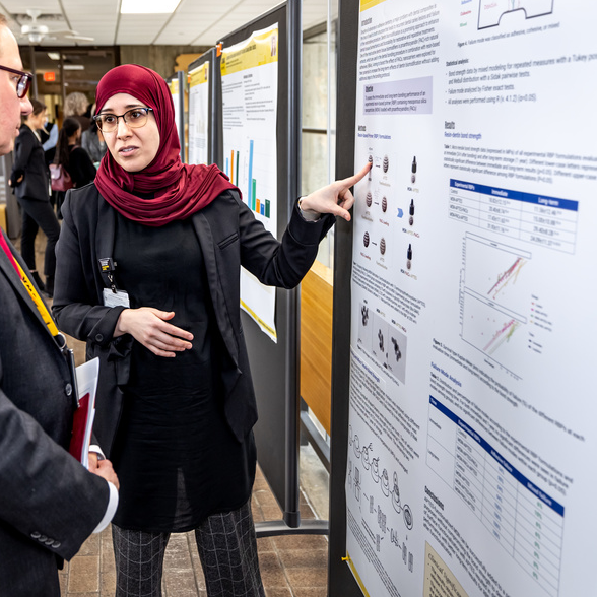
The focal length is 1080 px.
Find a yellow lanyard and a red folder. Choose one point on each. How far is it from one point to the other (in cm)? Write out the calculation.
Yellow lanyard: pixel (37, 301), depth ≈ 189.5 cm
Red folder: pixel (84, 410), depth ≈ 193.5 cm
Gap across the image ≈ 21.2 cm
Depth gap = 193.5 - 189.5 = 4.0 cm
Straight-line distance = √(gap across the image² + depth gap²) = √(21.2² + 4.0²) = 21.6 cm
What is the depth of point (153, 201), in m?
2.369
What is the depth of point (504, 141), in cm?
162.6
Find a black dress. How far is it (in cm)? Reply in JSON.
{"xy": [174, 394], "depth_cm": 239.0}
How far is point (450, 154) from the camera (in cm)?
177.4
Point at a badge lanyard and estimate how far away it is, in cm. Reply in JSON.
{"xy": [42, 310], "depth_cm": 189.6}
